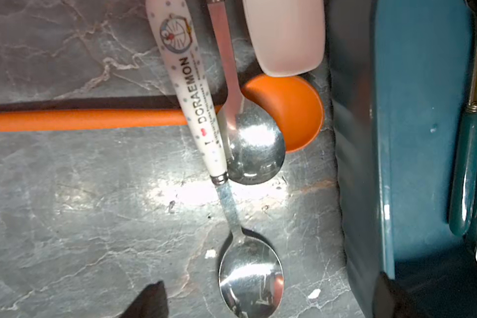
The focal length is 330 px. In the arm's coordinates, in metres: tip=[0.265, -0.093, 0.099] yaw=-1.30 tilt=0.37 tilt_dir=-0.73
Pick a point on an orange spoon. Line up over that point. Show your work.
Orange spoon: pixel (287, 95)
Going straight down, the gripper lands at: (227, 181)
Offset right in the image ≈ 0.031 m
Offset up in the image ≈ 0.038 m
Image right, in the arm's axes = (cos(yaw), sin(yaw)) = (cos(-1.30), sin(-1.30)) = (0.267, -0.964)
Image up, in the arm's axes = (-sin(yaw), cos(yaw)) = (0.964, 0.267)
Move = offset right × image right + offset up × image up = 0.031 × (0.267, -0.964) + 0.038 × (0.964, 0.267) = (0.045, -0.020) m
New position = tip + move = (0.265, -0.093) + (0.045, -0.020) = (0.310, -0.113) m
Length of the move = √(0.045² + (-0.020)²) = 0.049 m
Lined up already (within 0.02 m)? 0.049 ≥ 0.02, so no
